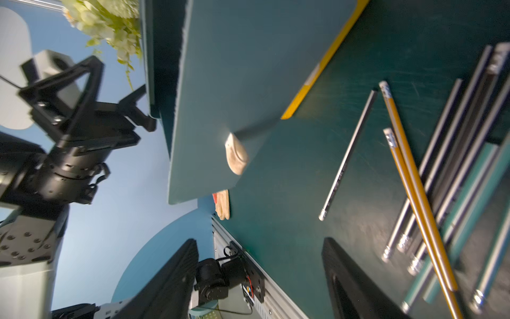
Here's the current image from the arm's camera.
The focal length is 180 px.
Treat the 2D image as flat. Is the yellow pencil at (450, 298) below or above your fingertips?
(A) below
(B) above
A
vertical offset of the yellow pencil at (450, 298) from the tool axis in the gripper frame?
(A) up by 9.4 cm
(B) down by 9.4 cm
B
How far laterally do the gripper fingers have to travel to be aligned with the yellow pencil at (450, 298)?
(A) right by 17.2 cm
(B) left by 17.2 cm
A
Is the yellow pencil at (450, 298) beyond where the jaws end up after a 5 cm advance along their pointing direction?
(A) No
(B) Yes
A
